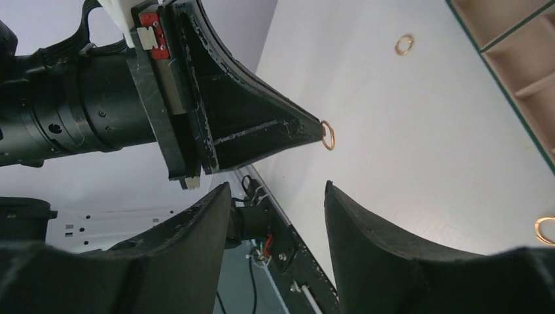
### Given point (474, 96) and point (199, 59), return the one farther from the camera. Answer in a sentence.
The farther one is point (474, 96).

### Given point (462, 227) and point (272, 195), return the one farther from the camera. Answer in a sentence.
The farther one is point (272, 195).

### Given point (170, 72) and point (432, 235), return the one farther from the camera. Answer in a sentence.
The farther one is point (432, 235).

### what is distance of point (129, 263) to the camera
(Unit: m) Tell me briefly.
Around 0.049 metres.

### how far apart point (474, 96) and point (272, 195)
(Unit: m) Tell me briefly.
~0.375 metres

